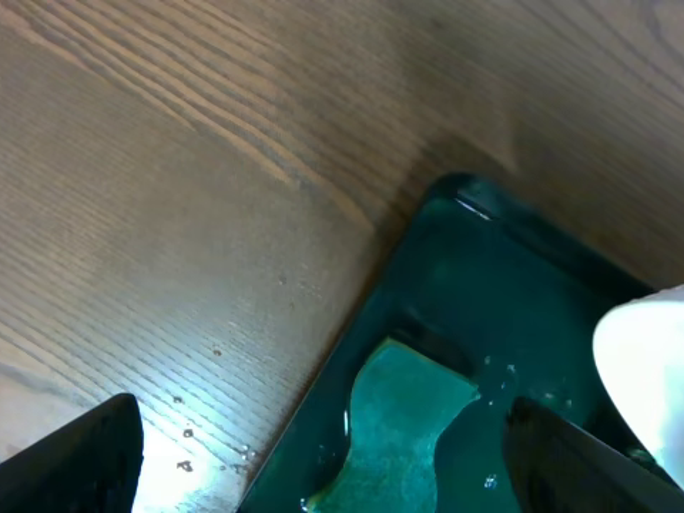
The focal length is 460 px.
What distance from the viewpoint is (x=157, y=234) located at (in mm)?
293

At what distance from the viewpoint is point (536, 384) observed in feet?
1.032

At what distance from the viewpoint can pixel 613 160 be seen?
33.5 centimetres

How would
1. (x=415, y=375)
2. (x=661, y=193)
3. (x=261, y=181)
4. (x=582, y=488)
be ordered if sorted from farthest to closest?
(x=661, y=193) → (x=261, y=181) → (x=415, y=375) → (x=582, y=488)

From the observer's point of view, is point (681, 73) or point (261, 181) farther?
point (681, 73)

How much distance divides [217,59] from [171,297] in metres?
0.161

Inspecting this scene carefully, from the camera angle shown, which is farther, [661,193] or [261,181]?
[661,193]

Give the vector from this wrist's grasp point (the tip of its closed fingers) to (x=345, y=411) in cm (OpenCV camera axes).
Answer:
(0.7, 6.5, 20.0)

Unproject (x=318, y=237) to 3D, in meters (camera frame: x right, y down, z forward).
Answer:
(-0.016, -0.013, 0.306)

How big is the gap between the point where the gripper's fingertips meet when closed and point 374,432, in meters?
0.193

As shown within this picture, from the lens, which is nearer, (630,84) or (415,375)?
(415,375)

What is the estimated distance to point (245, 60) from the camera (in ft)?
1.010

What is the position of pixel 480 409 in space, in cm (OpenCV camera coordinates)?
(9.2, 10.1, 30.9)

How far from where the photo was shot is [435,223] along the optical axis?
1.020 feet

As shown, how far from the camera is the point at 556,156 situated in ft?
1.083

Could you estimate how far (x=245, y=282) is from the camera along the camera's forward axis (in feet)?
0.978

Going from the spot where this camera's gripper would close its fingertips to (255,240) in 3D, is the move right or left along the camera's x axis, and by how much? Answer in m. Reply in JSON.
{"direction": "left", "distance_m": 0.052}

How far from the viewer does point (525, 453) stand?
8.8cm

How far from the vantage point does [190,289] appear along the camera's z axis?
0.294 metres

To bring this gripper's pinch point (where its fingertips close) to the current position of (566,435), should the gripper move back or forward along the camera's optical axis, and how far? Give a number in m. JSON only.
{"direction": "back", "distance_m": 0.019}

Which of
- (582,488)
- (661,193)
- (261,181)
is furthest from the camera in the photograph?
(661,193)

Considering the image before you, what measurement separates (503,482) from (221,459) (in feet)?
0.607

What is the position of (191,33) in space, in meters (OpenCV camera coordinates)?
(-0.101, -0.149, 0.305)

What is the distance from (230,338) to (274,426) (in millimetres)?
63

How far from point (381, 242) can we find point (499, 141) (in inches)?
4.35

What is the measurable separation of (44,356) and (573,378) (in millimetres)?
345

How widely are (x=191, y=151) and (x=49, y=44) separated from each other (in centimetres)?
11.6
